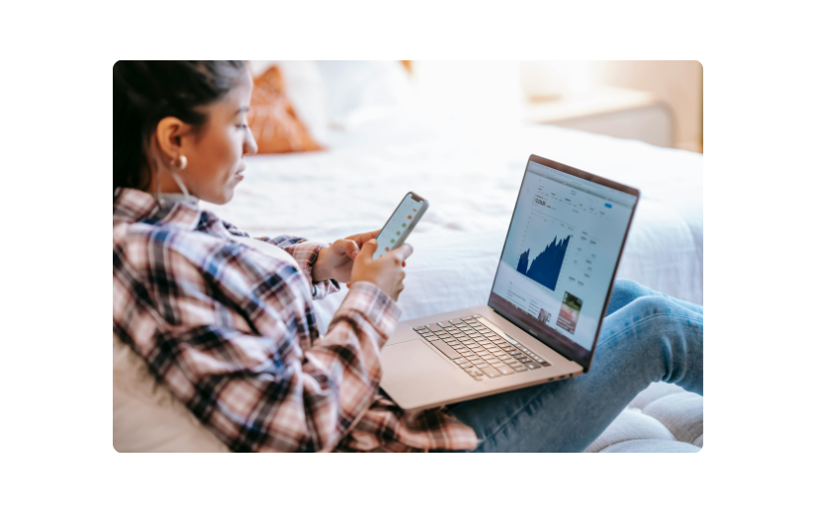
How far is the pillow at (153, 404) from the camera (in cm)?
73.0
